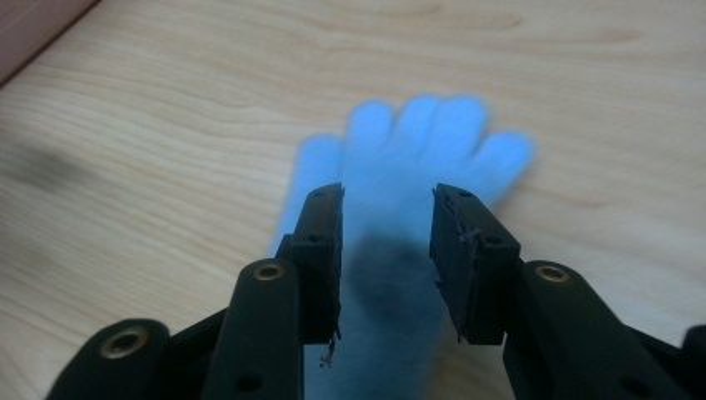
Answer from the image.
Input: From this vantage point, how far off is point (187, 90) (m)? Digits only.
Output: 0.192
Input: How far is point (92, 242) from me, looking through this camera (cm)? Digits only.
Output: 15.4
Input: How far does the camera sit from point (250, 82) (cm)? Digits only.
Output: 18.8
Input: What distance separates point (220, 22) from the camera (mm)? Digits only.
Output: 218
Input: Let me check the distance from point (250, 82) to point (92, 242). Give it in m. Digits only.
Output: 0.104
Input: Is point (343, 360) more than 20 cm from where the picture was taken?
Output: no
